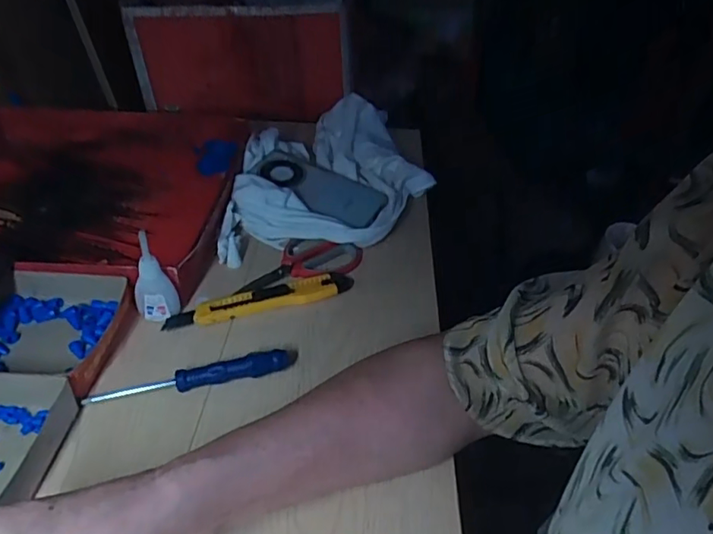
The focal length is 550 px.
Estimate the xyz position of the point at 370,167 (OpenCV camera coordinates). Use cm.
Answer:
(1.9, -12.9, 70.2)

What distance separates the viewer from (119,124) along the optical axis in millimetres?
738

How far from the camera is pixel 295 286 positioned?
53.3 centimetres

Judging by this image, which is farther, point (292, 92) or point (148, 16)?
point (292, 92)

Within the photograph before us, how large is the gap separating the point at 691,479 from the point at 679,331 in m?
0.068

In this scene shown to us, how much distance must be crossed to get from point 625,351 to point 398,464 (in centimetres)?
16.6

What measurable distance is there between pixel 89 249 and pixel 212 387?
0.760ft

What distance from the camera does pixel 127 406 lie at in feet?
1.399

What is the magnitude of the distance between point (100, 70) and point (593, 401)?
825 mm

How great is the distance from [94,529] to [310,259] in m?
0.356

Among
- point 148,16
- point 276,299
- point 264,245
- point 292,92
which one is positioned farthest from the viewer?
point 292,92

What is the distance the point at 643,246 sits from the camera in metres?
0.283

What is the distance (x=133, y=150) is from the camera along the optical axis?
704 mm

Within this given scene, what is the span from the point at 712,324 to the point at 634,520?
0.097 meters

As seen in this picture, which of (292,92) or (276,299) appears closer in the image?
(276,299)

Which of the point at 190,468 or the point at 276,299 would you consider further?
the point at 276,299

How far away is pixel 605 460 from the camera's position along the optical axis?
0.924 feet

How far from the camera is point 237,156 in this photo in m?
0.733

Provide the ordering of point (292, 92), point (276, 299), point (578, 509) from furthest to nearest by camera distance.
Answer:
point (292, 92) → point (276, 299) → point (578, 509)

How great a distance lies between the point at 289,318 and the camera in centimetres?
50.8

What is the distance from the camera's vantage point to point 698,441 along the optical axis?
0.232 m

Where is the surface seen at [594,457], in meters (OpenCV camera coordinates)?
(0.130, 0.104, 0.291)

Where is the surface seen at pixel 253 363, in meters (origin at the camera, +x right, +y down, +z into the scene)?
(-0.084, 0.079, 0.449)
